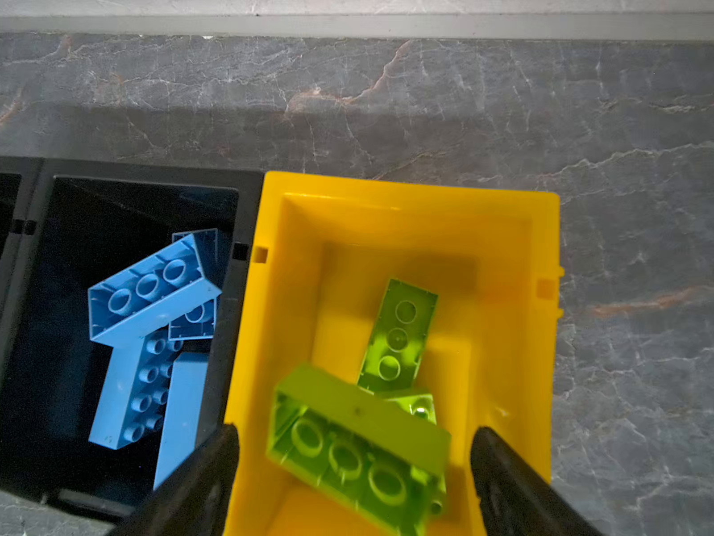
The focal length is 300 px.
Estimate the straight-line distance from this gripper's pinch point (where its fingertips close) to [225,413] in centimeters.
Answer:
5.6

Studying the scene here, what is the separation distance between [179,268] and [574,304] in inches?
9.11

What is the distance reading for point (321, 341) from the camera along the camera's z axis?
0.633 ft

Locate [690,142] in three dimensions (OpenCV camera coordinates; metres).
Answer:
(0.202, -0.071, 0.183)

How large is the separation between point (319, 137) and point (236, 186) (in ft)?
0.35

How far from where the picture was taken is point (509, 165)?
0.644ft

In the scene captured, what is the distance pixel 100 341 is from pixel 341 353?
0.13 metres

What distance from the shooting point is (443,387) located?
181mm

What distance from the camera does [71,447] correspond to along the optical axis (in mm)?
164

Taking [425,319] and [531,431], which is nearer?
[531,431]

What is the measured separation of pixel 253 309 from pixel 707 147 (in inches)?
10.73

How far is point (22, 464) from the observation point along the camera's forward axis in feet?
0.47

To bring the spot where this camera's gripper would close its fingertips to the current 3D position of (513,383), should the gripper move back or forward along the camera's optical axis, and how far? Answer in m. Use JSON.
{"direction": "forward", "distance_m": 0.023}

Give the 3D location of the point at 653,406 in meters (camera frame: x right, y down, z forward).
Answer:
(0.164, 0.072, 0.166)

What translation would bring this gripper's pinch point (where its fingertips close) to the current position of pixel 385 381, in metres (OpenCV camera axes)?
(0.018, 0.012, 0.080)

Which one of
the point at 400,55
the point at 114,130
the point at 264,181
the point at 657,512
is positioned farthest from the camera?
the point at 114,130

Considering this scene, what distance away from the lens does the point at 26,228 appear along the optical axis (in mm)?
145

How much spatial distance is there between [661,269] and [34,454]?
1.147 ft

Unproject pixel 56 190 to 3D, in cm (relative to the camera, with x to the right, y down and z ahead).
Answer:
(-14.9, -3.6, 14.8)

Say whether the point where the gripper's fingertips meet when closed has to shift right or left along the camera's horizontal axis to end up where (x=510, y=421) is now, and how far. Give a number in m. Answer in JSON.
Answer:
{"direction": "right", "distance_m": 0.062}

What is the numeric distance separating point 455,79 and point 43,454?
1.045 feet

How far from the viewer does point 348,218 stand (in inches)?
5.61

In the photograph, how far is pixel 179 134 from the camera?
23.7 cm

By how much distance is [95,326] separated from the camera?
15.5 cm

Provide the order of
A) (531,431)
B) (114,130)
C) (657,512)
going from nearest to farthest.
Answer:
1. (531,431)
2. (657,512)
3. (114,130)
